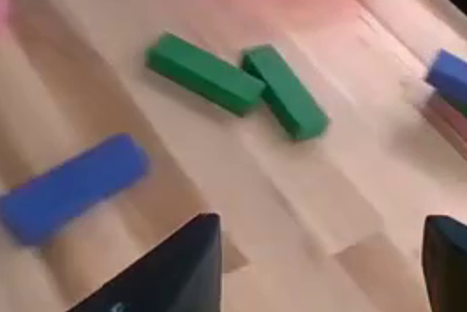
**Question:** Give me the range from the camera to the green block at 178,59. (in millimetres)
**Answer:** ~358 mm.

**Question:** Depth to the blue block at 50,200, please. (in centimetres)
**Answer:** ~27 cm.

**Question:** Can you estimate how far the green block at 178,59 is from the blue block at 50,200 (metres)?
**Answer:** ~0.13 m.

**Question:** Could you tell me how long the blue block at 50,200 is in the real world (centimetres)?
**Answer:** ~8 cm.

